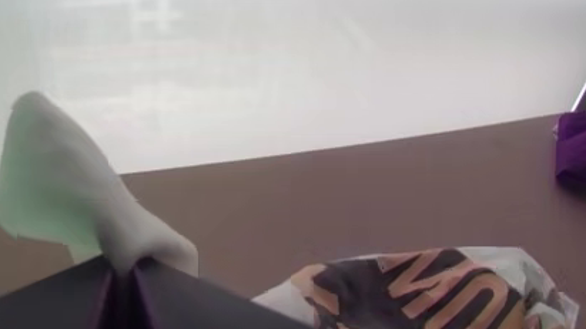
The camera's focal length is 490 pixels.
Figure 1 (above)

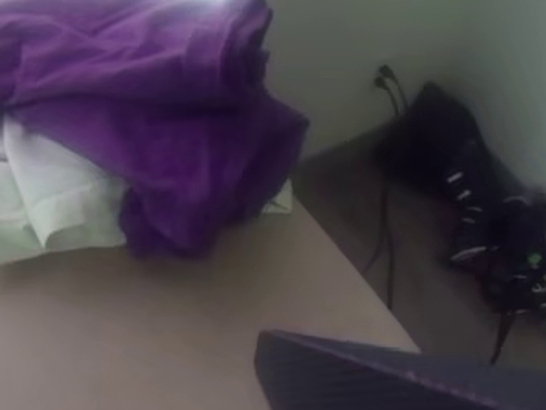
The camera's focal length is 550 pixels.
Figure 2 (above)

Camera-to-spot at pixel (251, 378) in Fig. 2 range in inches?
11.5
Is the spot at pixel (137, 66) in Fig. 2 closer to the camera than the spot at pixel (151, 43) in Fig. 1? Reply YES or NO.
YES
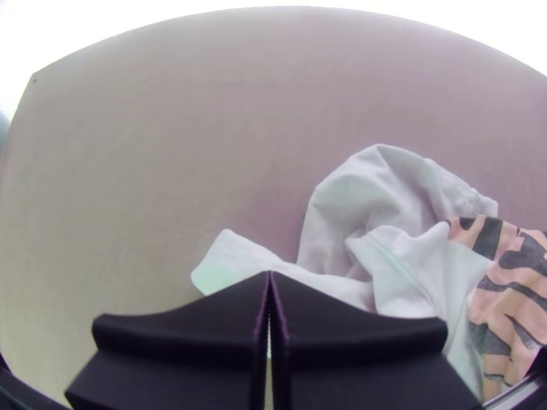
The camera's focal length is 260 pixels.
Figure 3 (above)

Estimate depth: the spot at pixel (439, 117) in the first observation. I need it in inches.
37.6
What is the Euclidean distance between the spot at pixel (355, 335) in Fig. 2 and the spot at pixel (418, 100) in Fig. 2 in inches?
51.8
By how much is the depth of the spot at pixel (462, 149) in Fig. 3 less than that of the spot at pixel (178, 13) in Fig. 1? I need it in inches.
15.6
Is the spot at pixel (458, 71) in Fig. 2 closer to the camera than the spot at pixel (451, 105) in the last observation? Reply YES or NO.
NO
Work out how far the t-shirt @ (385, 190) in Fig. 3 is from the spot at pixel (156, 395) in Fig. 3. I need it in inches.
6.3
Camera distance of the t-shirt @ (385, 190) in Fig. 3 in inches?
6.2
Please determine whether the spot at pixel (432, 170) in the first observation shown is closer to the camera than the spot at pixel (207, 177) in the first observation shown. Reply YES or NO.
NO
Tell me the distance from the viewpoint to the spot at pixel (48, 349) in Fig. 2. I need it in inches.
10.6
